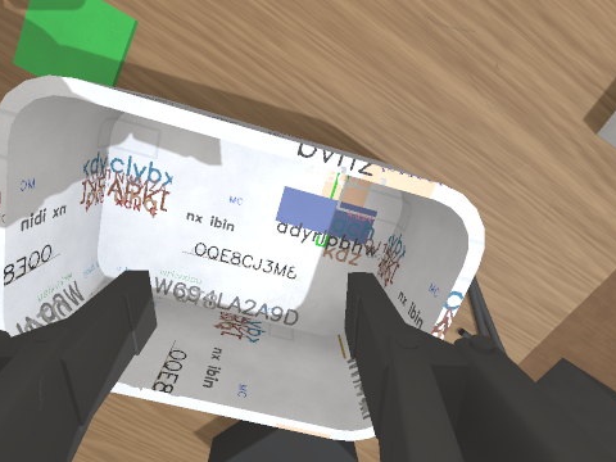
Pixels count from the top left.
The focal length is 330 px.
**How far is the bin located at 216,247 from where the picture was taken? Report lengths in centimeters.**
24 centimetres

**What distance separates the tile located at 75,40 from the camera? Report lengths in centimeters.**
19 centimetres

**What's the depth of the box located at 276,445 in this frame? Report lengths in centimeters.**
26 centimetres

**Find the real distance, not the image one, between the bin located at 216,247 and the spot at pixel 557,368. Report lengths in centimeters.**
168 centimetres

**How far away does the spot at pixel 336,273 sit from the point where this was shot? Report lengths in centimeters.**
25 centimetres

